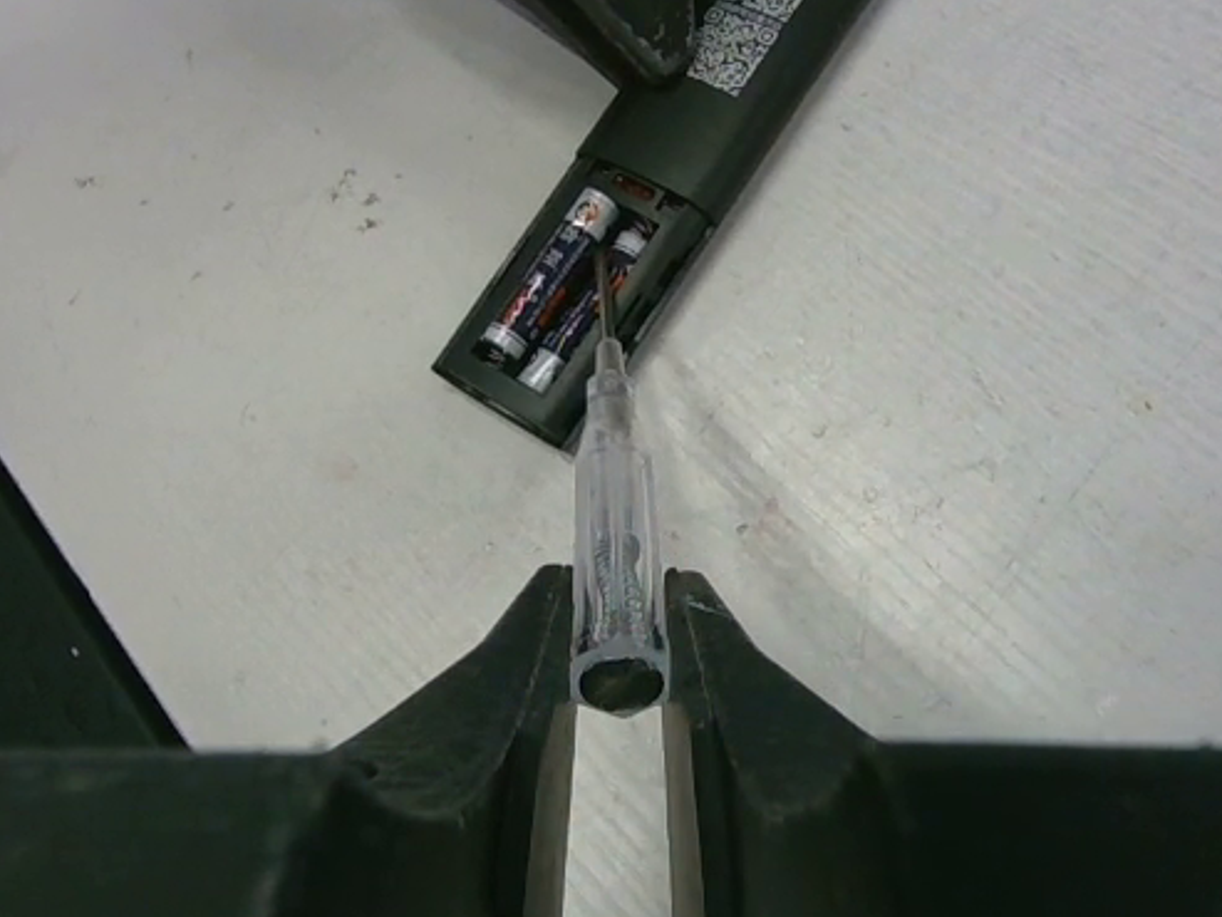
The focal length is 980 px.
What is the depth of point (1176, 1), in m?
0.215
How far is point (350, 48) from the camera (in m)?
0.275
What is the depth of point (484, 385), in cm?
21.8
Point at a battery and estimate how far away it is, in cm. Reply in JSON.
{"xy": [509, 335], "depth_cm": 21.9}
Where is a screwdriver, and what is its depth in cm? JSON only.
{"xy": [620, 591], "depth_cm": 12.7}
